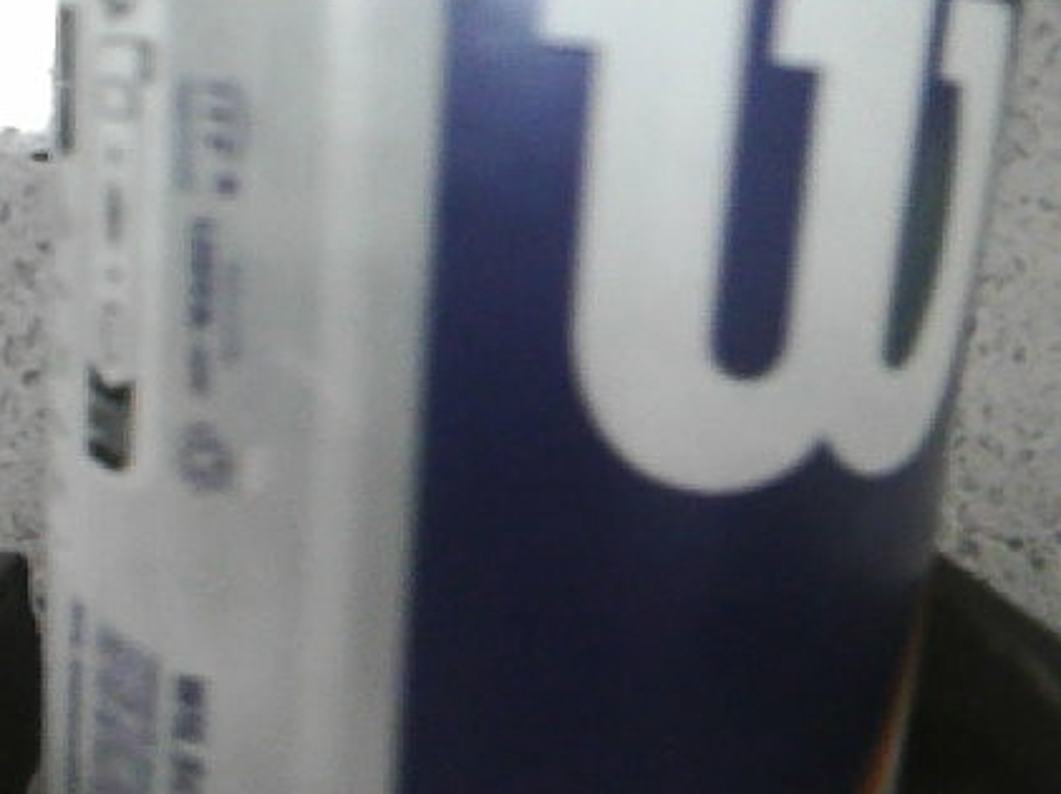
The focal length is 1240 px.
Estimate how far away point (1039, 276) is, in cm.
15.5
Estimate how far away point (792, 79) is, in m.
0.067
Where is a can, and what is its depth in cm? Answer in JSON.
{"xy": [510, 359], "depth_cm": 6.8}
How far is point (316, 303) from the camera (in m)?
0.069
